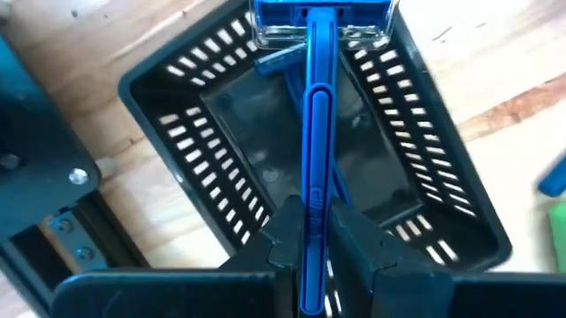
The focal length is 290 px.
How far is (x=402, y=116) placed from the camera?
0.138 meters

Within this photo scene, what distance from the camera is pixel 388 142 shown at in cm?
16.3

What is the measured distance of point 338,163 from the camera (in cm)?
16.8

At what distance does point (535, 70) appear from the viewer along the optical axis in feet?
0.514

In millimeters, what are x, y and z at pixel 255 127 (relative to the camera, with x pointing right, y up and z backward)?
(-17, 20, -168)

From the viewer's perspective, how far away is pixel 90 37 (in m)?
0.156

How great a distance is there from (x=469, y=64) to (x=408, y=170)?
66 millimetres

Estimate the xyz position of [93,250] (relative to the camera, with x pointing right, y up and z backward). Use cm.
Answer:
(-11.6, -5.4, -17.2)

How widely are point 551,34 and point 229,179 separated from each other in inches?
7.54

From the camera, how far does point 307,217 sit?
3.63 inches

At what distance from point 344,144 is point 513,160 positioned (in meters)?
0.102

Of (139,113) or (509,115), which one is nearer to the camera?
(139,113)

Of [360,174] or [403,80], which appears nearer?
[403,80]

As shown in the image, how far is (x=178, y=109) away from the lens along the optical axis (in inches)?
5.67

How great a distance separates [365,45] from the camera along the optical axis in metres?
0.093

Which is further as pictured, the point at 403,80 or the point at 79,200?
the point at 79,200

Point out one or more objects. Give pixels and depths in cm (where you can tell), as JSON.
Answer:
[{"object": "blue razor", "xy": [311, 105], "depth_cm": 8.7}, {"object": "black mesh basket", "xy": [221, 132]}]

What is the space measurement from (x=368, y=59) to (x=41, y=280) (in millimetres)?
240
